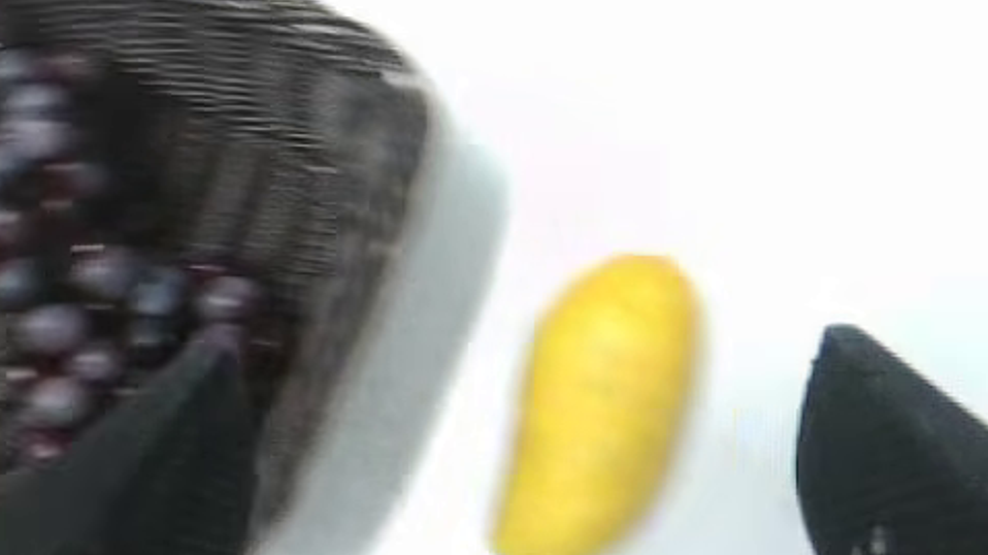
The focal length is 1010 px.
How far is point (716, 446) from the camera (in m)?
0.390
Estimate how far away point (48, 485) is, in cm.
8.7
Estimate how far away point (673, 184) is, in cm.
40.1
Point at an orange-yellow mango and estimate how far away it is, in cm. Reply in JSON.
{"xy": [601, 405], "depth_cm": 34.4}
